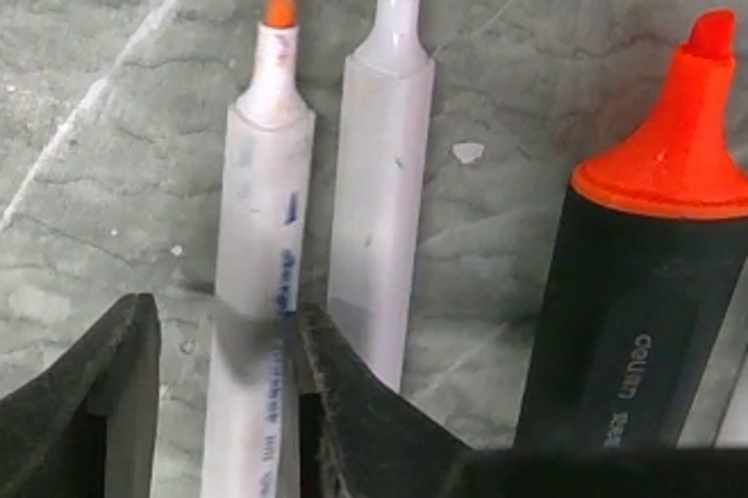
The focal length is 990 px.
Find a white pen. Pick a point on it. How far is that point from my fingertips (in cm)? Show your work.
Where the fingertips would meet: pixel (220, 328), depth ≈ 14.9 cm
White pen: pixel (271, 119), depth ≈ 13.9 cm
Forward = object depth − fingertip depth = 13.9 − 14.9 = -1.0 cm
Right of the fingertips ≈ 0.8 cm
Down from the fingertips ≈ -3.1 cm
Distance = √(forward² + right² + down²) = √((-1.0)² + 0.8² + (-3.1)²) = 3.4 cm
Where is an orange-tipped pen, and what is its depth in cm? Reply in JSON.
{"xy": [278, 17], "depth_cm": 13.6}
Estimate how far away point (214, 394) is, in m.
0.166
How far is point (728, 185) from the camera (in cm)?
13.5
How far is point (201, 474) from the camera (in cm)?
17.9
